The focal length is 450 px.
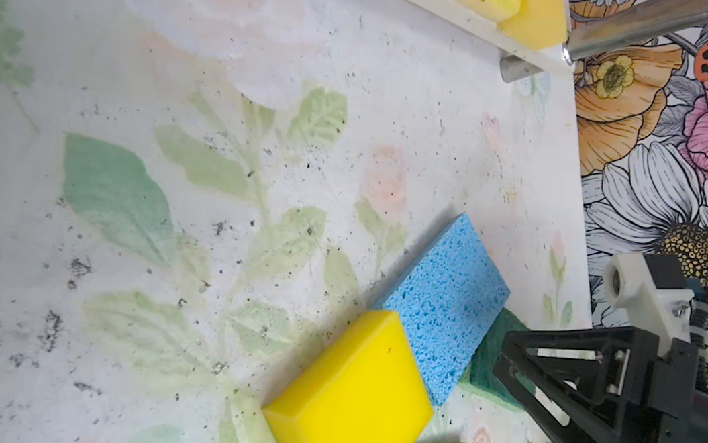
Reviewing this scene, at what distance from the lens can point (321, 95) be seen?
0.269m

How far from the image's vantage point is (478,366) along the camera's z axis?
33.5 centimetres

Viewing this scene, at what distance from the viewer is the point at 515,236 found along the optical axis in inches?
17.54

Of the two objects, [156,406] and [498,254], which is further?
[498,254]

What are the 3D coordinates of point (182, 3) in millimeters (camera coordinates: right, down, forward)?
(-72, -88, 215)

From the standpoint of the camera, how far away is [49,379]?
0.165 m

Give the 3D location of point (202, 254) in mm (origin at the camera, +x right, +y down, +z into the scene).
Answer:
(-64, 14, 208)

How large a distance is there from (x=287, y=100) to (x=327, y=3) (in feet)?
0.229

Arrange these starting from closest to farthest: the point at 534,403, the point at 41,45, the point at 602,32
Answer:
1. the point at 41,45
2. the point at 534,403
3. the point at 602,32

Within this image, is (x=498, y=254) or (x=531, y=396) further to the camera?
(x=498, y=254)

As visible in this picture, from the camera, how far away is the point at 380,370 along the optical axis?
0.241 m

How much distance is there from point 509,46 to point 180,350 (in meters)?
0.287

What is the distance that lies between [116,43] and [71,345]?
0.107m

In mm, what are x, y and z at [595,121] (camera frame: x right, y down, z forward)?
(392, -153, 694)

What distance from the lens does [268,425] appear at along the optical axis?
0.724ft

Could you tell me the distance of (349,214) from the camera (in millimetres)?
276

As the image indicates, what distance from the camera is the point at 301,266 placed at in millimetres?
246

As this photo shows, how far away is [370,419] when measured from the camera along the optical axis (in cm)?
23.2

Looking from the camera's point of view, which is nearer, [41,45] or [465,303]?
[41,45]

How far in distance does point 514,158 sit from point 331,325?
0.295 metres

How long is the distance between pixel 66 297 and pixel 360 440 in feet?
0.459

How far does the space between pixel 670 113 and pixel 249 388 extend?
693mm

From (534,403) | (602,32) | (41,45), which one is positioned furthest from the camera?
(602,32)
